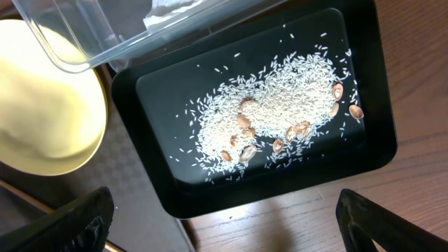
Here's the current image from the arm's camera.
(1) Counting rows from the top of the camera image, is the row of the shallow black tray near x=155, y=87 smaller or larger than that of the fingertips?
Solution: smaller
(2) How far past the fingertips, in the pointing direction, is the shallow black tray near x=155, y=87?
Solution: 19.6 cm
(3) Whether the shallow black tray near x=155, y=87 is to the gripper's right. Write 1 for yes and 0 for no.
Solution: 0
